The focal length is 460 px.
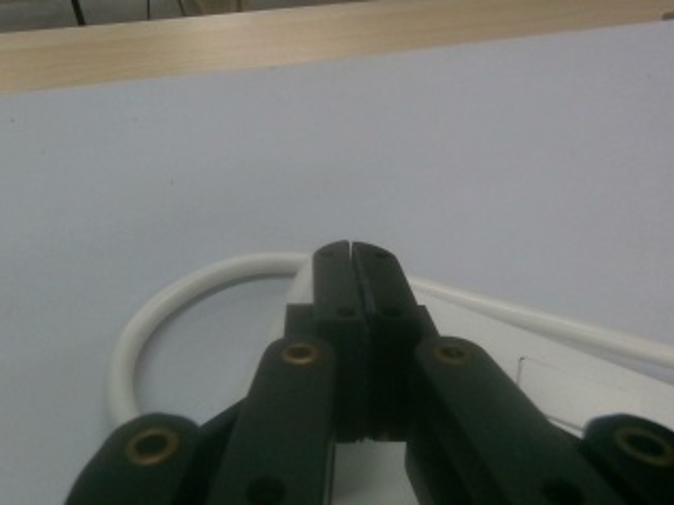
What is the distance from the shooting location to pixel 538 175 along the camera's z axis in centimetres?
20.8

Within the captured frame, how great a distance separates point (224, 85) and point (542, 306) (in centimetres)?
17.0

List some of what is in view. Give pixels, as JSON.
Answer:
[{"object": "cord", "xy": [177, 301]}]

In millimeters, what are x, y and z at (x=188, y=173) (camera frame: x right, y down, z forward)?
(-60, -32, 180)

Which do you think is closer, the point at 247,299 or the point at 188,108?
the point at 247,299

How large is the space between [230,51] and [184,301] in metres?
0.19

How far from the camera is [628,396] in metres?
0.10

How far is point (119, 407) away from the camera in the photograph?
115 mm

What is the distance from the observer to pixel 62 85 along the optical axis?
237 millimetres

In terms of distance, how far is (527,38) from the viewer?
0.28 m

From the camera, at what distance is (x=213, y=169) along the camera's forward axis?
0.603 feet

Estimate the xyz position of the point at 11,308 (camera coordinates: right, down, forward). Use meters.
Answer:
(-0.102, 0.018, 0.136)

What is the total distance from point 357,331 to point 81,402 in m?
0.09

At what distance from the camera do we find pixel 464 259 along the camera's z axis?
6.81 inches

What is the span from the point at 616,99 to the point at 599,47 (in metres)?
0.06

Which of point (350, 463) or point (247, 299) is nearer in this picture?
point (350, 463)

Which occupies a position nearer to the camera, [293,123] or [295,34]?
[293,123]

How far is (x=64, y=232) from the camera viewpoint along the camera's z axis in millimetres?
155
